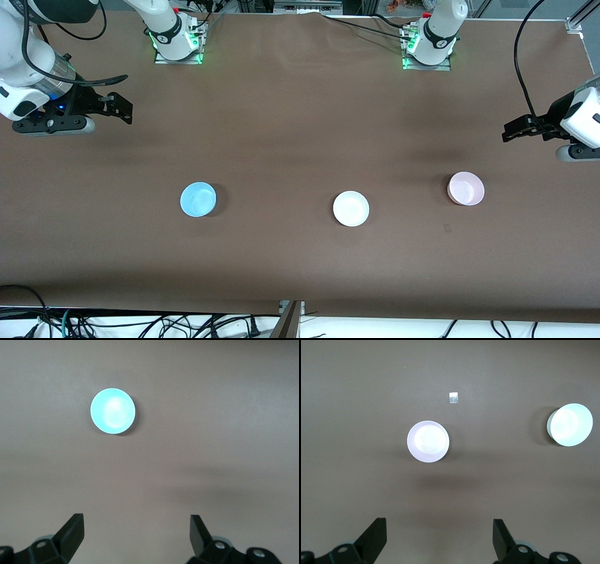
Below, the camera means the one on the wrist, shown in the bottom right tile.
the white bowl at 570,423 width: 121 mm.
